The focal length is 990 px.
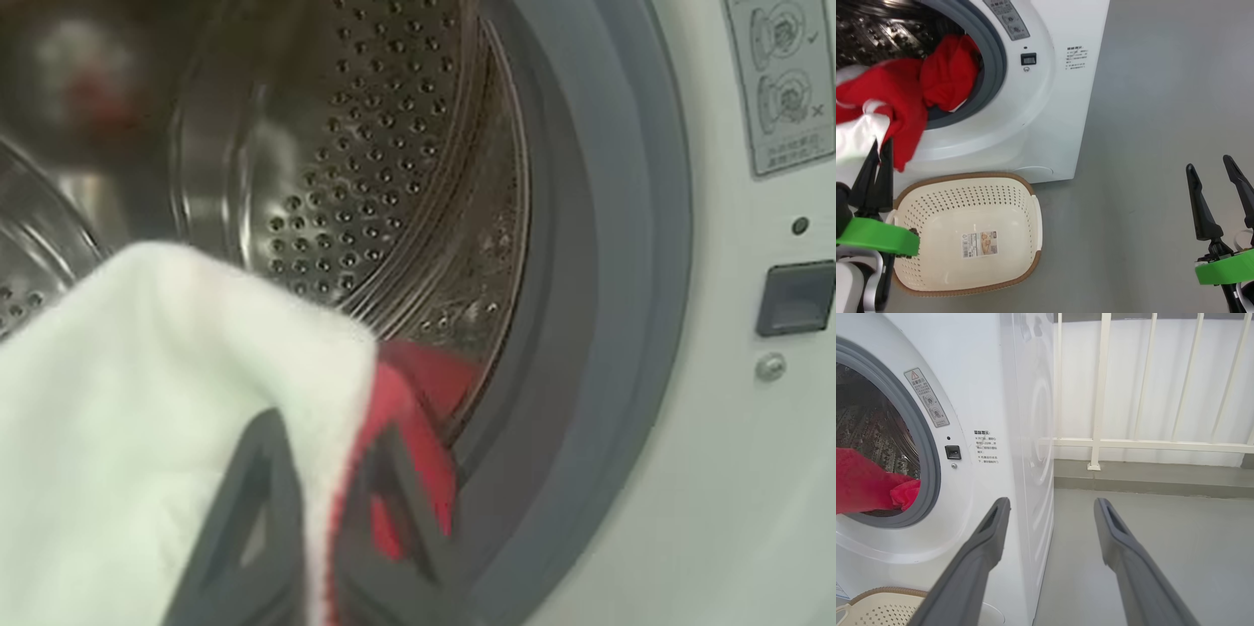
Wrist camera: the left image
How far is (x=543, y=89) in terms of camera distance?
25.6 centimetres

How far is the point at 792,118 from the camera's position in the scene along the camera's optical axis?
27.0cm

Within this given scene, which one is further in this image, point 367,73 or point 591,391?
point 367,73

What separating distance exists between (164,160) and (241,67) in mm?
73

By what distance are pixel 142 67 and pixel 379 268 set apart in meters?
0.188

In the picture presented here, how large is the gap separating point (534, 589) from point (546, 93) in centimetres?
15.8

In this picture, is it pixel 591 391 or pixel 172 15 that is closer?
pixel 591 391

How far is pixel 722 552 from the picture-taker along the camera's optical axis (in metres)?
0.336

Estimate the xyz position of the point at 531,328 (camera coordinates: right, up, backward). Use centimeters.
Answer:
(3.5, -0.6, -31.5)

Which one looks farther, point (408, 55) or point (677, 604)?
point (408, 55)

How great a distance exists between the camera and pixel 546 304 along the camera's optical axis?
302 mm

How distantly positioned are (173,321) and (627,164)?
17.8 centimetres

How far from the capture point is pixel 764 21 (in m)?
0.256

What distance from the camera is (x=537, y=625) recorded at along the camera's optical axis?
332 mm

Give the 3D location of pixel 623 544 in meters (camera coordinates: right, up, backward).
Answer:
(0.066, -0.076, -0.324)

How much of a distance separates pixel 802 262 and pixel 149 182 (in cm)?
40.7

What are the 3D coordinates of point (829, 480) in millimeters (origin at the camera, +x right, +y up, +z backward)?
(132, -55, -329)

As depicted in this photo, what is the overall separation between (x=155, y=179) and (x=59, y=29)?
10.2 centimetres

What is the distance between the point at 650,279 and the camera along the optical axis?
0.907 feet

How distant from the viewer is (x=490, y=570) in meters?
0.312

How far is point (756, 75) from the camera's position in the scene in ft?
0.859
